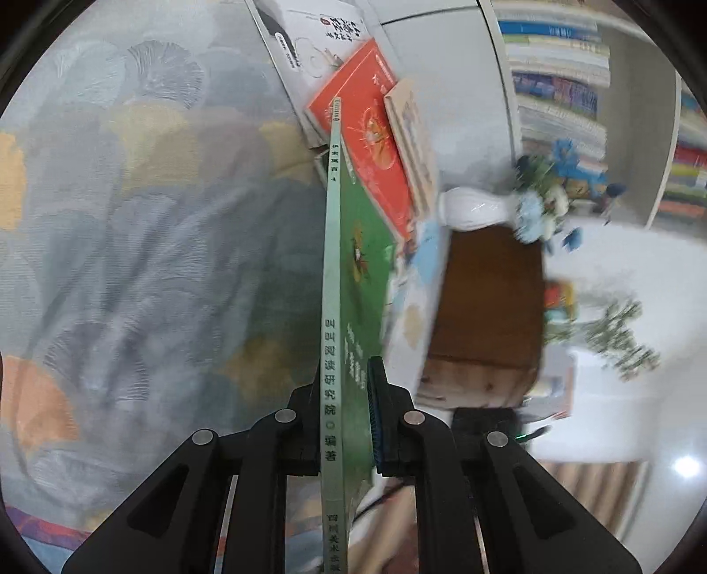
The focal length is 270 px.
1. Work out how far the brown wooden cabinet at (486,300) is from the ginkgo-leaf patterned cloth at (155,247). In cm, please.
About 57.0 cm.
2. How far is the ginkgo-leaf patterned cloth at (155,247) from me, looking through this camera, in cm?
About 9.5 cm.
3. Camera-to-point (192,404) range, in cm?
About 11.4 cm.
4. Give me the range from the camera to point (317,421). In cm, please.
About 8.7 cm.
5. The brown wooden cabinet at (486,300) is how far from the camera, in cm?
About 52.5 cm.
